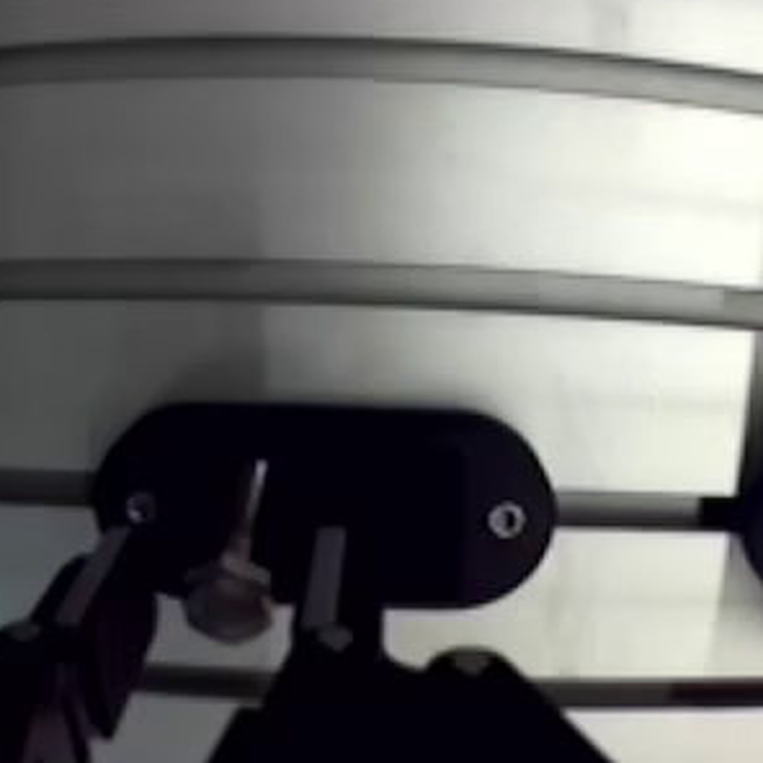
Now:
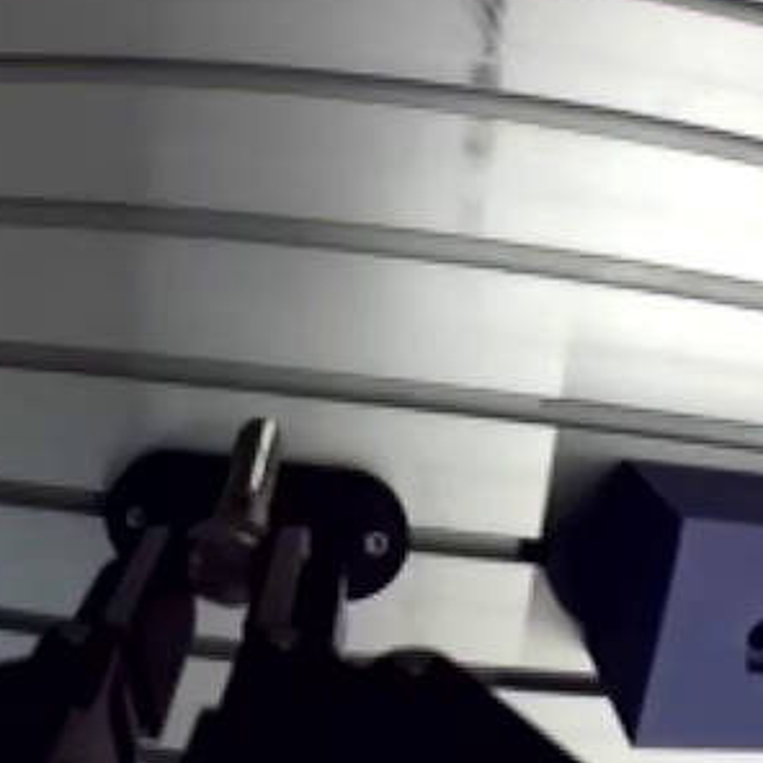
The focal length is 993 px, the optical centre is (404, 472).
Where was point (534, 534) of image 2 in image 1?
[727, 490]
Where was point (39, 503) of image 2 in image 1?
[4, 498]
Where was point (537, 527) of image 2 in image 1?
[731, 478]
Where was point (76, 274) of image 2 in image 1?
[27, 155]
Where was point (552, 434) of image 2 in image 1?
[748, 341]
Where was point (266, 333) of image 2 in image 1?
[319, 215]
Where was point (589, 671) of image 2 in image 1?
out of view
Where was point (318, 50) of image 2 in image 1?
out of view
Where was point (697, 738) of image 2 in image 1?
out of view
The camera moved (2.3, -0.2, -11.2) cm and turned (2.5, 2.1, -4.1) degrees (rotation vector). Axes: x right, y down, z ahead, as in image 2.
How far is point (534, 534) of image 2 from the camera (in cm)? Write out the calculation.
Same point in image 1: (727, 490)
Lens distortion: too large to triangulate
Estimated depth: about 34.4 cm
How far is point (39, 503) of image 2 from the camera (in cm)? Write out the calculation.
Same point in image 1: (4, 498)
Lens distortion: too large to triangulate
Estimated depth: about 34.1 cm
